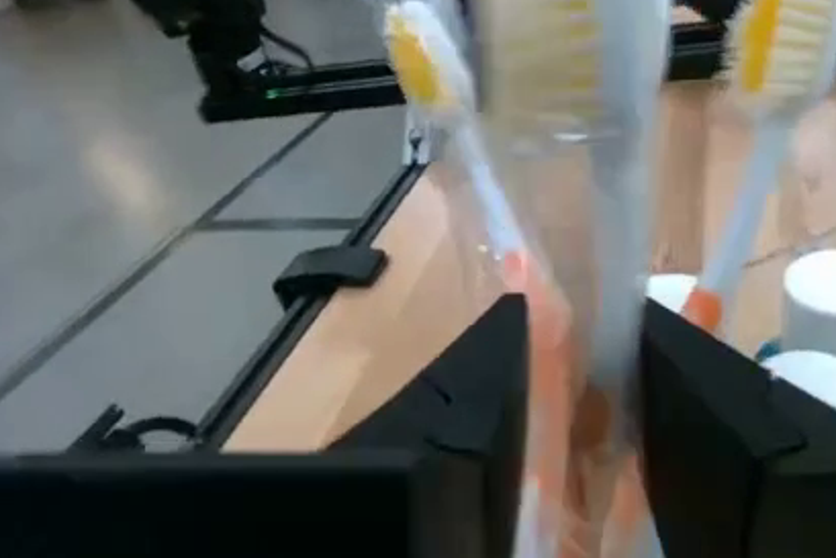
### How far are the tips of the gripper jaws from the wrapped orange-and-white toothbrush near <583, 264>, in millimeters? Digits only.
17

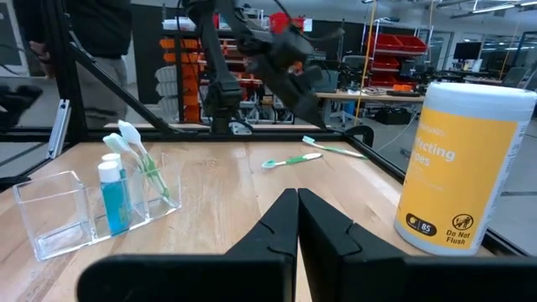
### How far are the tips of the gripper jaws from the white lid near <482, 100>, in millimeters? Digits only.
278

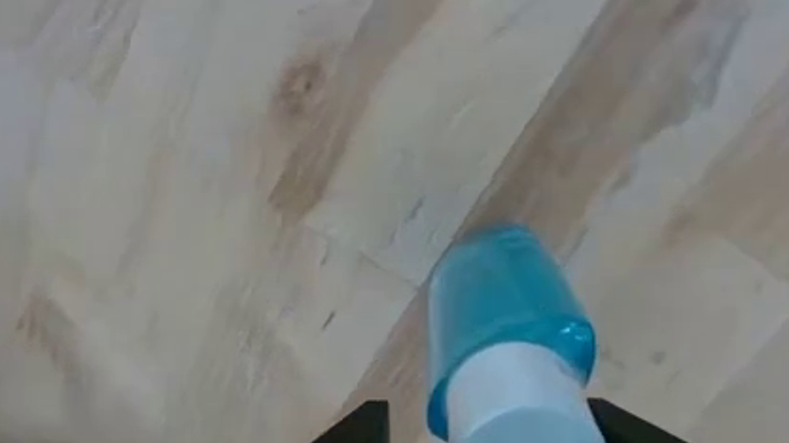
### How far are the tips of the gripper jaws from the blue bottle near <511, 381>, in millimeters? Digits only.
18

